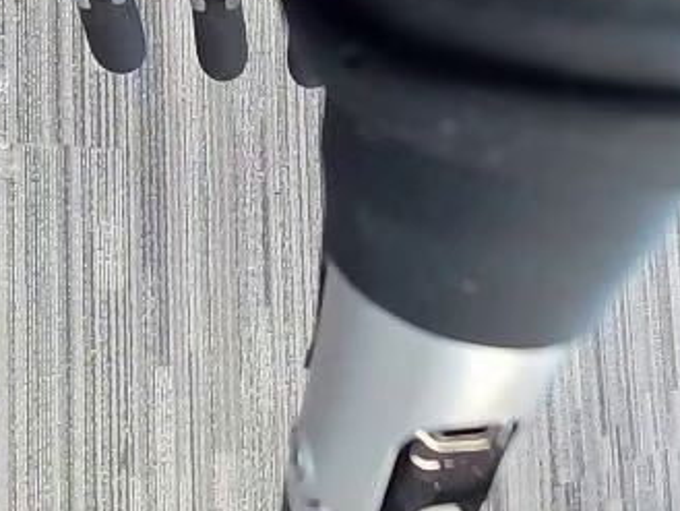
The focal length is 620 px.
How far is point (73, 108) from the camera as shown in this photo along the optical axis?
57.6 centimetres

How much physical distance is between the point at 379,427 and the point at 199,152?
24.34 inches

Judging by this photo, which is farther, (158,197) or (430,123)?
(158,197)

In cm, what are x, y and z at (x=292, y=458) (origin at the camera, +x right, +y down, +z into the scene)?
(-0.6, 2.5, 8.1)

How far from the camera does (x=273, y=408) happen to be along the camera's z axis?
28.10 inches

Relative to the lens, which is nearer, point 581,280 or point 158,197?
point 581,280

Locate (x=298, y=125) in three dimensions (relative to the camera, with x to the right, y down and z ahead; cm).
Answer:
(-4.8, -15.4, 72.3)

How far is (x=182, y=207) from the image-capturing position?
2.112ft

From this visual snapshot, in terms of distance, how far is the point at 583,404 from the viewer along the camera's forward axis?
1.06 meters

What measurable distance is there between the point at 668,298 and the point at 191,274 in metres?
0.94

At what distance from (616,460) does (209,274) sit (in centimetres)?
79.8

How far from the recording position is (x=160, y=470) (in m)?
0.64

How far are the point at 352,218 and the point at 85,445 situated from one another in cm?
61.9

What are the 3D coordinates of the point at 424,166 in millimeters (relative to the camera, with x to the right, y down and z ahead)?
(7, -7, 51)

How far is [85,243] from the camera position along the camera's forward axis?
1.931 feet

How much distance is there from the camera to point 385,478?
7.1cm

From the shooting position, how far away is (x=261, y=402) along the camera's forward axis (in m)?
0.70

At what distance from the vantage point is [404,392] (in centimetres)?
6.4

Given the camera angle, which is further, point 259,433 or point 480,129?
point 259,433

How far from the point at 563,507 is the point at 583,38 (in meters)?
1.10

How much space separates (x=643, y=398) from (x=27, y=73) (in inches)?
43.00
